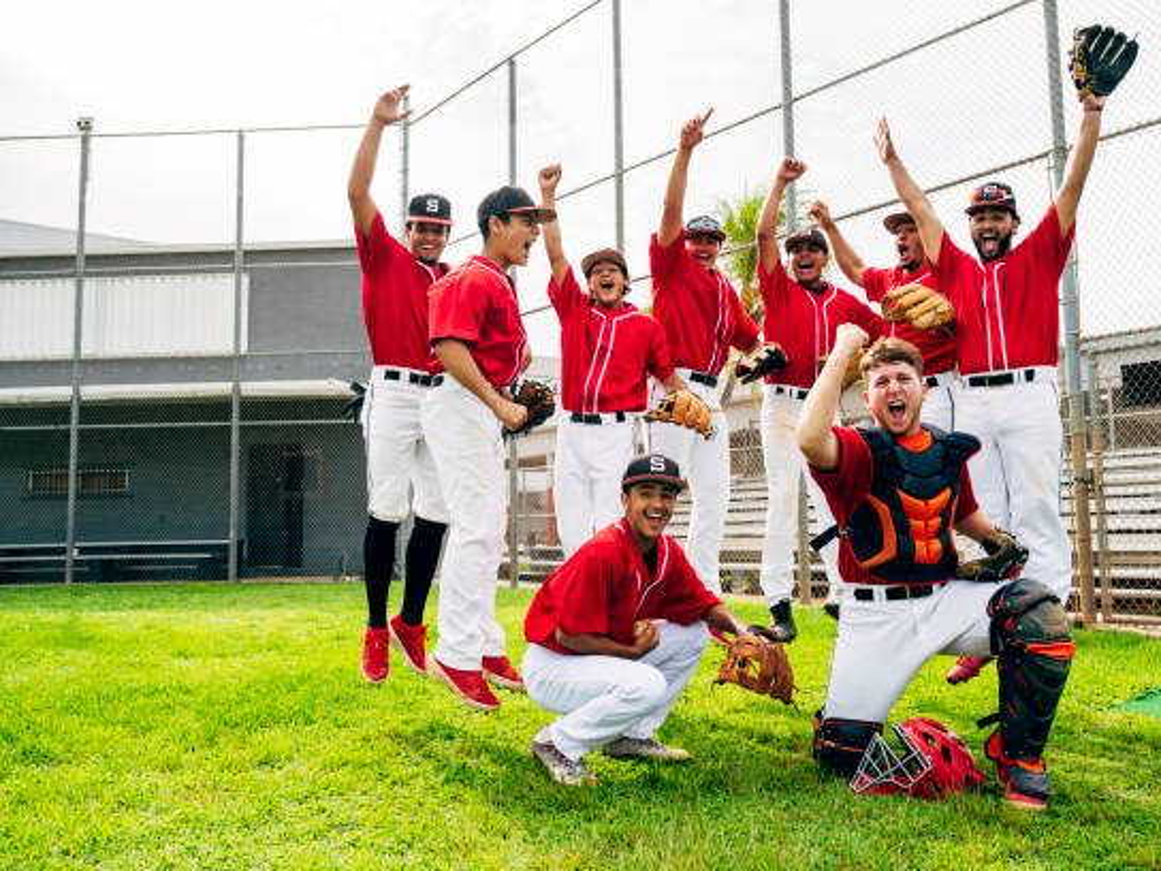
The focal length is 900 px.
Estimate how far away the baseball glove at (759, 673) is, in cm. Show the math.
Edge pixels: (717, 636), (794, 702)
True size ≈ 40.8 cm
Size in pixels = √((794 - 717)² + (702 - 636)²) = 101 px
Depth = focal length × true size / size in pixels = 900 × 40.8 / 101 = 363.6 cm
